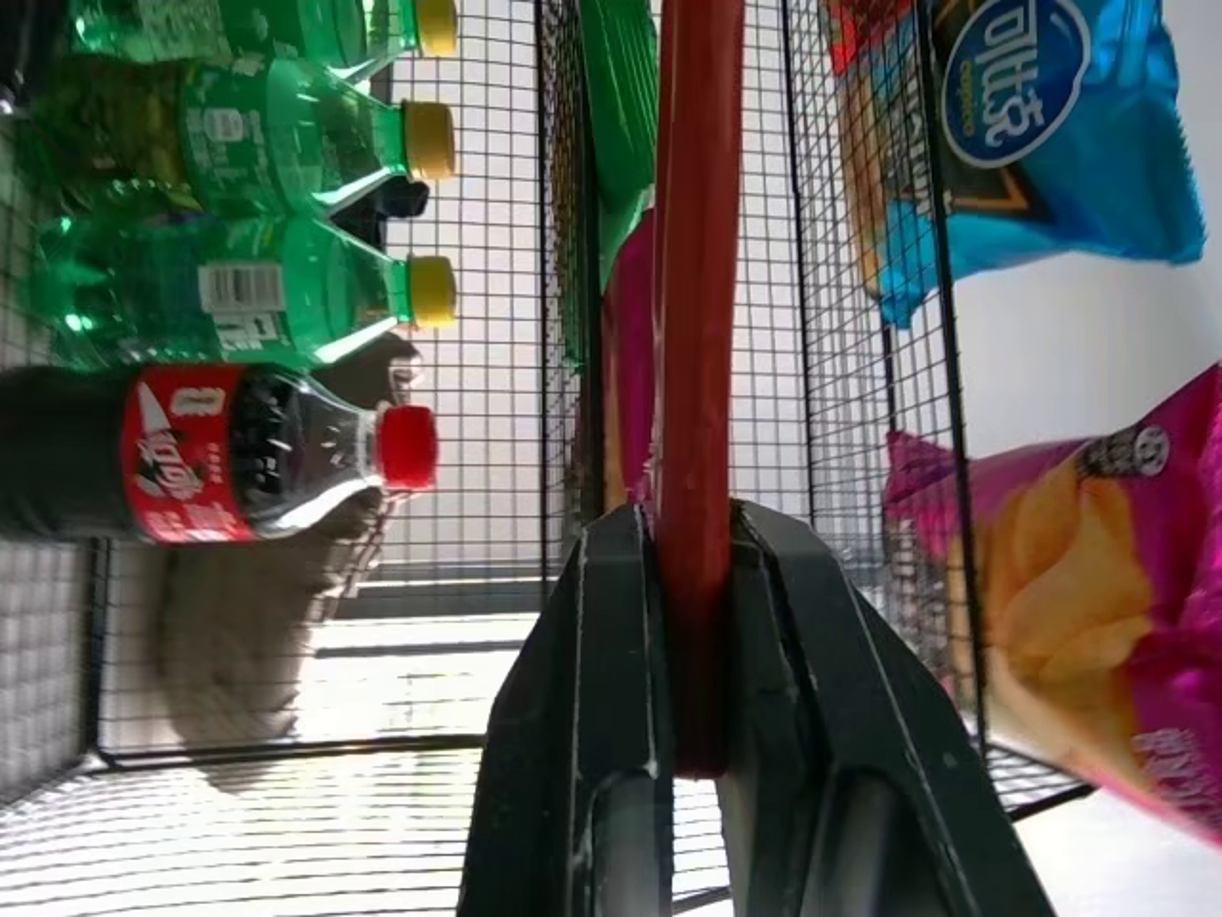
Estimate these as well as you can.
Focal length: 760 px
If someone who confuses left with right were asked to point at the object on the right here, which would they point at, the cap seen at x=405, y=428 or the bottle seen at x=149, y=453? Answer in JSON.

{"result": "the bottle"}

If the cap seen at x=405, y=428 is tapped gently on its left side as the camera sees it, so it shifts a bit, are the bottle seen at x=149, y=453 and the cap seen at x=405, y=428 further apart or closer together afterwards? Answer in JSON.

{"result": "further apart"}

